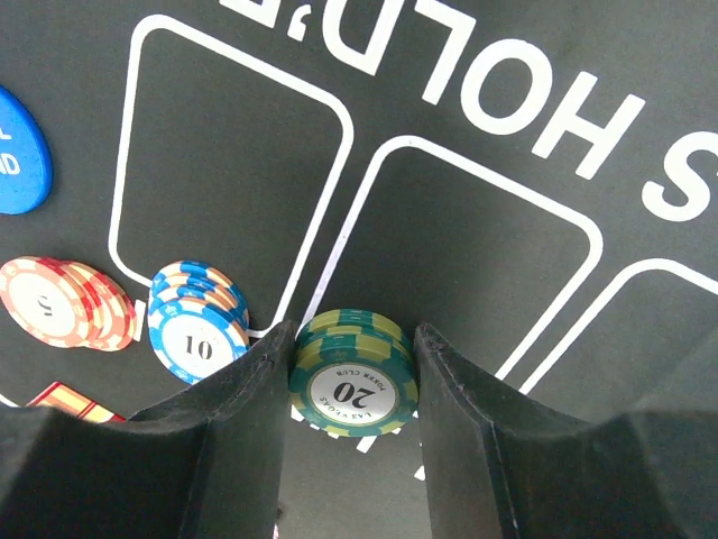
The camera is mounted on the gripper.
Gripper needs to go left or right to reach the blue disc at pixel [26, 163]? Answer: left
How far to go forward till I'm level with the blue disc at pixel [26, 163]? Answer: 45 mm
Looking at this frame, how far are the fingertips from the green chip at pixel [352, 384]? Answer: 25 mm
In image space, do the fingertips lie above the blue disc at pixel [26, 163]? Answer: no
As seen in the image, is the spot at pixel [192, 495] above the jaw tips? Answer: no
